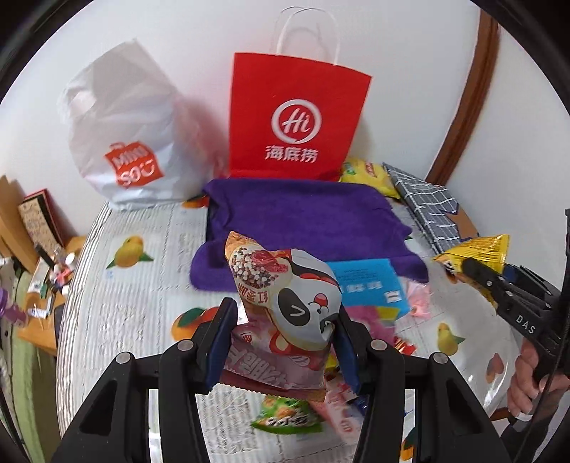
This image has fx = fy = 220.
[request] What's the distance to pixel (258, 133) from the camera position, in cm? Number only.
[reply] 33.5
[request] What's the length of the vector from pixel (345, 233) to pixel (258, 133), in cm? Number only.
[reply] 23.2
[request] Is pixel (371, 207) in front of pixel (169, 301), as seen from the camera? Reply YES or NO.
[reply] NO
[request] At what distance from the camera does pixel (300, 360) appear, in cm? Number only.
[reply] 8.8
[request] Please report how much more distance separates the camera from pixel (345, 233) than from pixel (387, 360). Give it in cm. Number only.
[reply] 31.9
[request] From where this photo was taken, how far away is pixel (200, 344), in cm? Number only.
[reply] 7.5
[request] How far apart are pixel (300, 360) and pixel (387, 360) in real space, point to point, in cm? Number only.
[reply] 3.9
